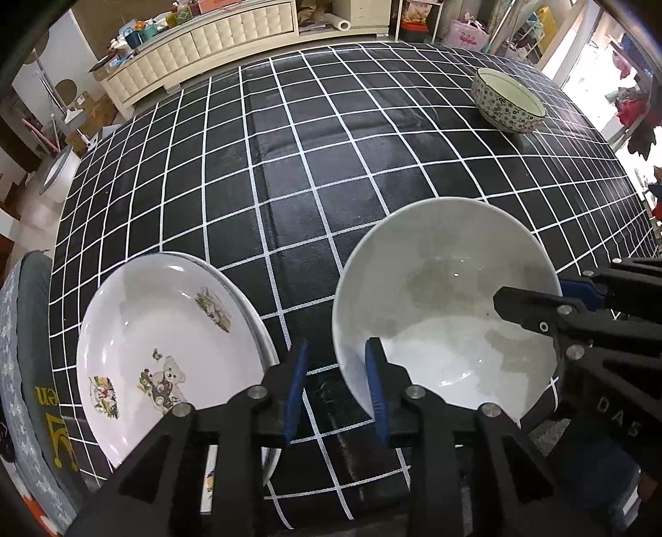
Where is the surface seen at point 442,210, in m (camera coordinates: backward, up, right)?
(-0.106, 0.031, 0.050)

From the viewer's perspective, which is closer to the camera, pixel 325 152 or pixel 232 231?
pixel 232 231

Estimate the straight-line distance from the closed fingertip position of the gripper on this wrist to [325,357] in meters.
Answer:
0.041

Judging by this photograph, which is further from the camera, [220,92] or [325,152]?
[220,92]

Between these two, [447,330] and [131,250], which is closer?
[447,330]

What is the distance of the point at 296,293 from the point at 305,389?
6.8 cm

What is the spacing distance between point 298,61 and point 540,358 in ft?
1.438

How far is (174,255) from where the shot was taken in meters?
0.137

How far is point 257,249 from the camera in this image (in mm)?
188

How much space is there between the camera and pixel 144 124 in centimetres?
25.1

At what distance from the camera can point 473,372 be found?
0.123m

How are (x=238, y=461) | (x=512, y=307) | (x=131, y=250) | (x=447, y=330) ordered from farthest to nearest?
(x=131, y=250), (x=447, y=330), (x=512, y=307), (x=238, y=461)

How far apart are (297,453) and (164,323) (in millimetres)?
132

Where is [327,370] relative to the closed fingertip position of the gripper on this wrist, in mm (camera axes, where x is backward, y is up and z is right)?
(-33, -28, -5)

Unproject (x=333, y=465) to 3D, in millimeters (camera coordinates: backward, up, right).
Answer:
(-142, -133, -1)

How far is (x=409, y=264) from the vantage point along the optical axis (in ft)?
0.424

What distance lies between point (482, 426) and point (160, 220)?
0.275 meters

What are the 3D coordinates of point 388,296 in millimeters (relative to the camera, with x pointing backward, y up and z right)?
(-133, -10, 29)

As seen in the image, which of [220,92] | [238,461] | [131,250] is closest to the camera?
[238,461]

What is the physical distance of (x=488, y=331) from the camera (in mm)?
127

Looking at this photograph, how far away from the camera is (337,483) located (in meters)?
0.137

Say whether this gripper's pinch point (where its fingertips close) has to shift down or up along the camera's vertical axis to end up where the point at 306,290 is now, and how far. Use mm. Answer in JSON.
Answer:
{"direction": "up", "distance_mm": 25}

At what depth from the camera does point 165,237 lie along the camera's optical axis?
194 millimetres

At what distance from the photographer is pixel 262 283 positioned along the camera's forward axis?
18.1cm

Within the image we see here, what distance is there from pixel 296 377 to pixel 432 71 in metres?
0.427

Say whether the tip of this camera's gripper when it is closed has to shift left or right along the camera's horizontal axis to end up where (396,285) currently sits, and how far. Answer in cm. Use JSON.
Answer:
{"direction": "right", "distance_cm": 3.3}
